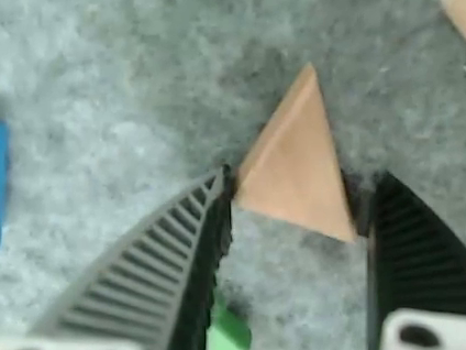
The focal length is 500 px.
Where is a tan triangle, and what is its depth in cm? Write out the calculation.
Pixel: (295, 164)
Edge pixels: (237, 175), (335, 151)
Size in pixels = sqrt((335 - 237)^2 + (175 - 151)^2) = 101 px
Actual size ≈ 2.2 cm
Distance = focal length * actual size / size in pixels = 500 * 2.2 / 101 = 10.9 cm
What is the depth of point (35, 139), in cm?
10.8
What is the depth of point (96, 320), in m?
0.079
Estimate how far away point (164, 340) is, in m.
0.075
